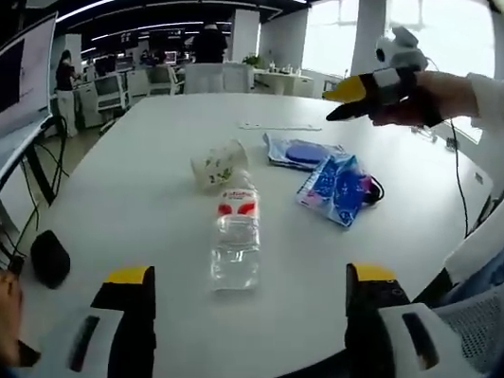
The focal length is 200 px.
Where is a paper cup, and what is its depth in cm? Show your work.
Pixel: (213, 170)
Opposite edges: (195, 177), (245, 152)
Size in the image = √((245 − 195)² + (177 − 152)²) = 56 px
Actual size ≈ 9.0 cm
Distance = focal length × actual size ÷ size in the image = 200 × 9.0 ÷ 56 = 32.1 cm
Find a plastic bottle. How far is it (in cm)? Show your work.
Pixel: (235, 253)
Opposite edges: (214, 229), (259, 229)
Size in the image = 259 − 214 = 45 px
Actual size ≈ 4.9 cm
Distance = focal length × actual size ÷ size in the image = 200 × 4.9 ÷ 45 = 21.8 cm
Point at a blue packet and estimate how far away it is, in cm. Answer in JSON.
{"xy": [333, 190], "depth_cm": 28.4}
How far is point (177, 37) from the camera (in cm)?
259.9
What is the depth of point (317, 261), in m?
0.231
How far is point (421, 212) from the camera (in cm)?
31.6
